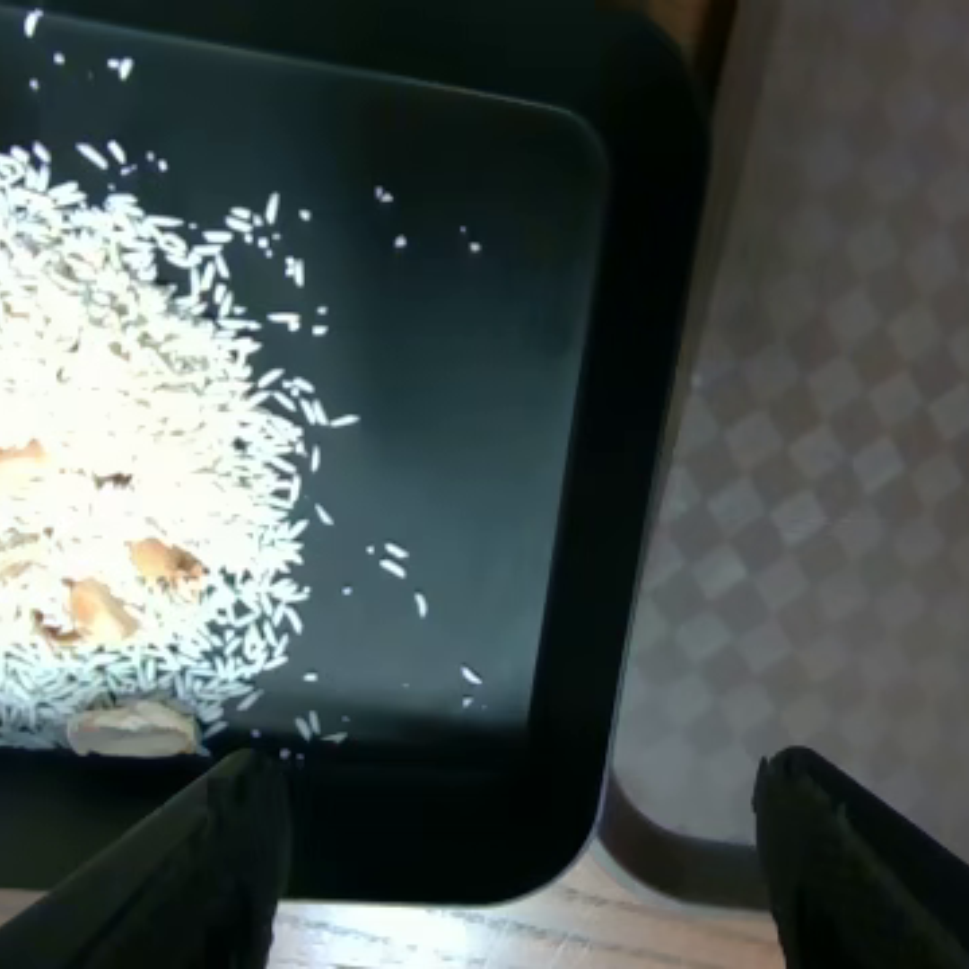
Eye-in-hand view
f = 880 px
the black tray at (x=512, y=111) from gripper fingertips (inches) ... 6
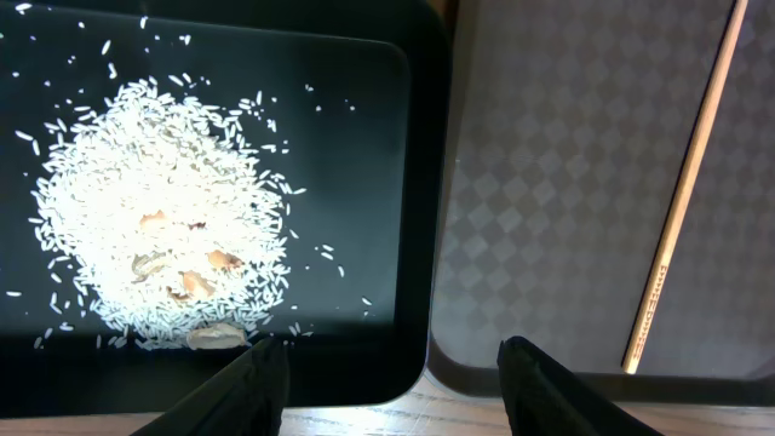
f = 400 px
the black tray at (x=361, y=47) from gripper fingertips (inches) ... 6
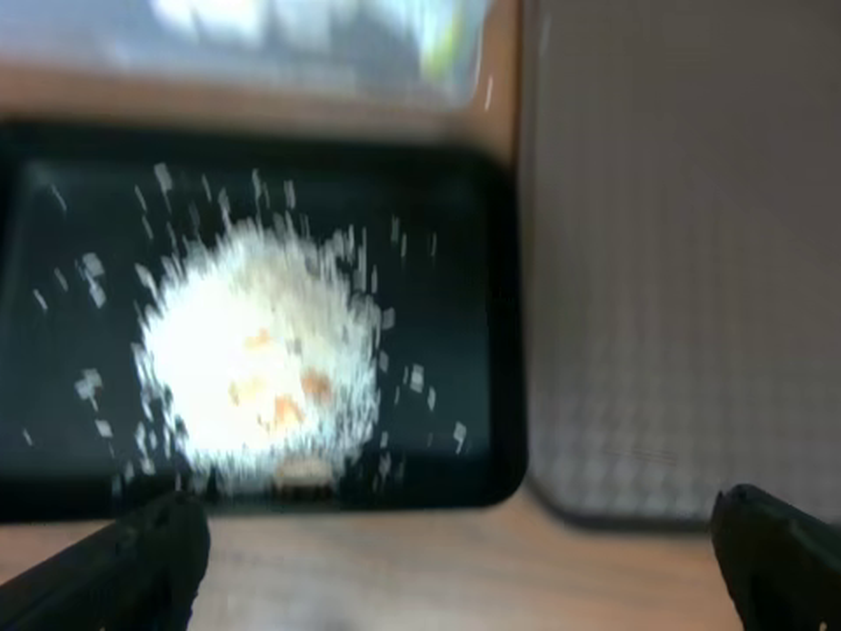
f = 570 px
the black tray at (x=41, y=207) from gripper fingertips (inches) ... 12
